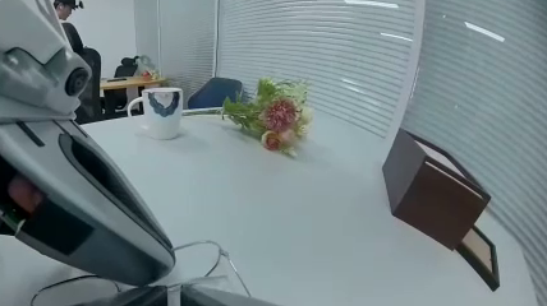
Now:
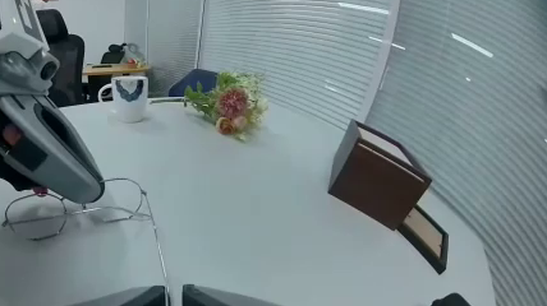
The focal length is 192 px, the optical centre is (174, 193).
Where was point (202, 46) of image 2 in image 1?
[218, 54]
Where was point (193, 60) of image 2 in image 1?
[210, 69]
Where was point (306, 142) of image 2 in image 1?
[350, 153]
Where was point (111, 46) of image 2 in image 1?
[124, 59]
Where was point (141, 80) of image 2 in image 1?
[176, 92]
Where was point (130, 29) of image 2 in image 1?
[142, 42]
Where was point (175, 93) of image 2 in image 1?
[197, 104]
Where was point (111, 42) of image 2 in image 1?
[124, 56]
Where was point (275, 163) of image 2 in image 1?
[333, 183]
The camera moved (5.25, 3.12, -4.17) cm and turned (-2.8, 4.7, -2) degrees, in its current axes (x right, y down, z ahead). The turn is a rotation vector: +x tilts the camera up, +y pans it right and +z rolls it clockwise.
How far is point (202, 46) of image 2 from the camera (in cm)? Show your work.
In image 1: (218, 54)
Lens distortion: too large to triangulate
Depth by eye ≈ 114.4 cm
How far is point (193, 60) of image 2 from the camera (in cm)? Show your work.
In image 1: (210, 69)
Lens distortion: too large to triangulate
Depth by eye ≈ 128.5 cm
